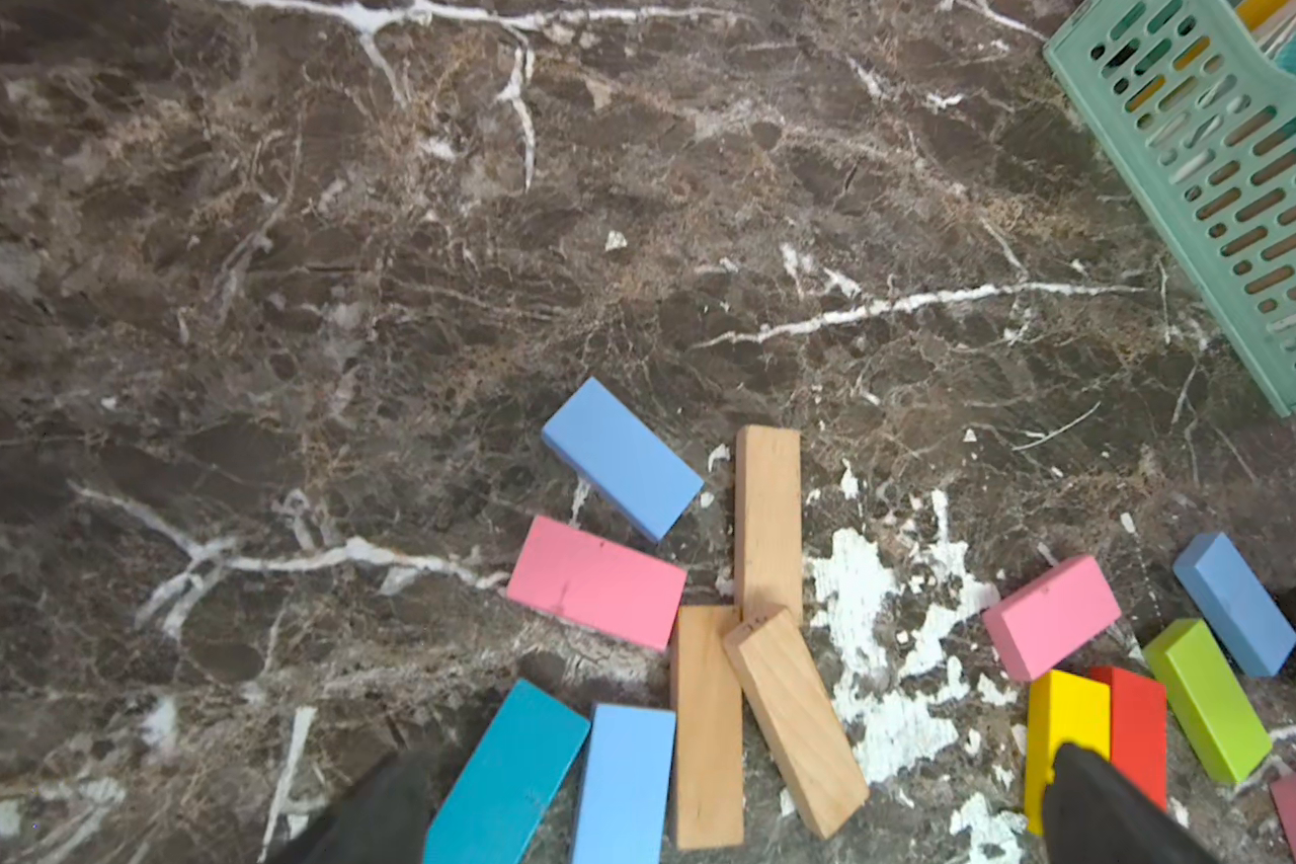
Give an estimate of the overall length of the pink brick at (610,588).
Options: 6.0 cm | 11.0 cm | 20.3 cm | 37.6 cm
6.0 cm
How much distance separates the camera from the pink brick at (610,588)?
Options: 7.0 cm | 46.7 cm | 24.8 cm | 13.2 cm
24.8 cm
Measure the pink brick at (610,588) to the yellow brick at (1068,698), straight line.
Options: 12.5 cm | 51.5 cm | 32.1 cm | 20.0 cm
20.0 cm
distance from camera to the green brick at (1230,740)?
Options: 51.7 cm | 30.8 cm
30.8 cm
